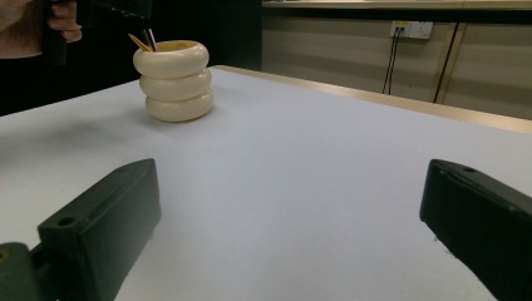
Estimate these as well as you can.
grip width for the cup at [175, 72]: 96 mm
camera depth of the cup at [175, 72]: 355 mm
